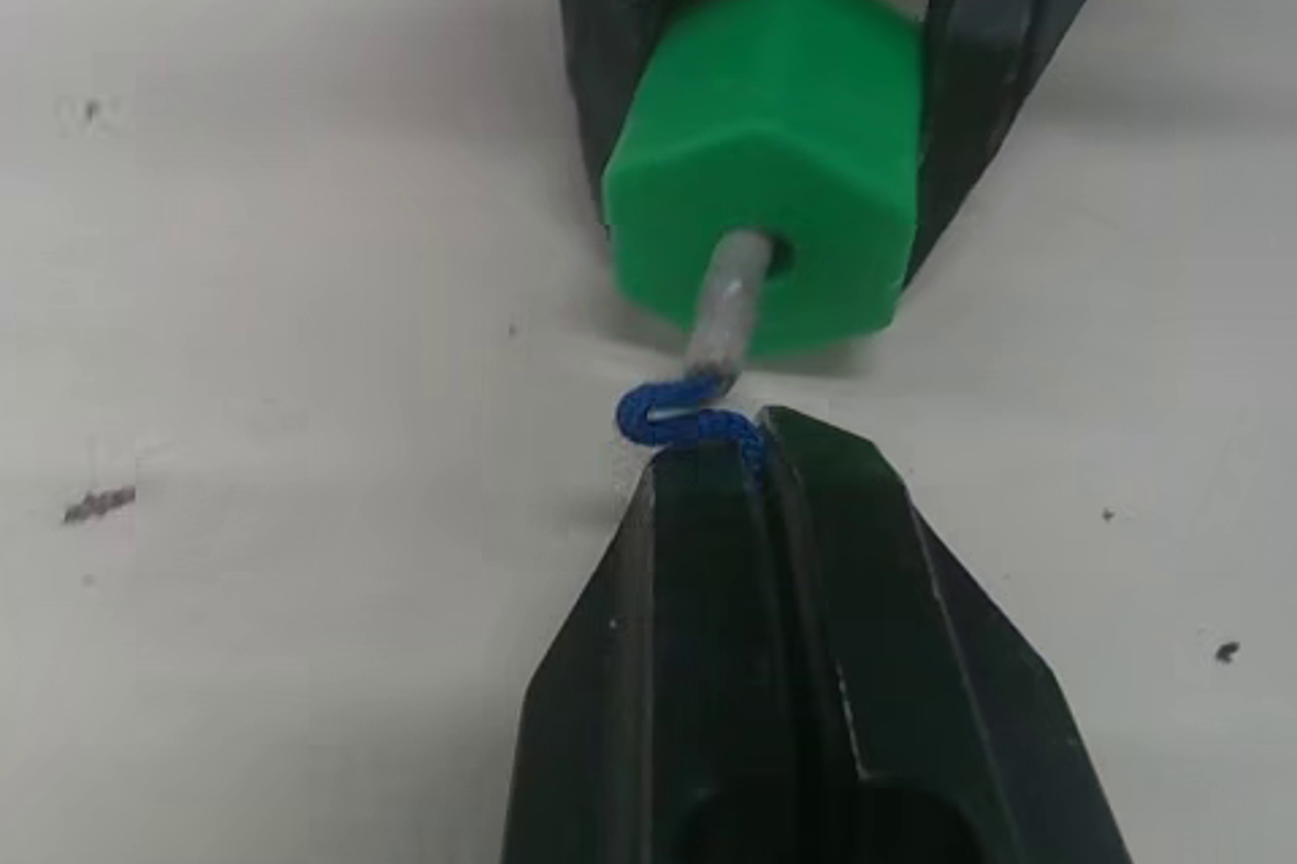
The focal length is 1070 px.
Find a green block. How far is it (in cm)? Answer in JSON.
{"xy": [773, 123], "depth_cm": 9.1}
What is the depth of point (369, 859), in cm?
8.9
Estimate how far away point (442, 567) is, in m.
0.103
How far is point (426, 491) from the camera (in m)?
0.108
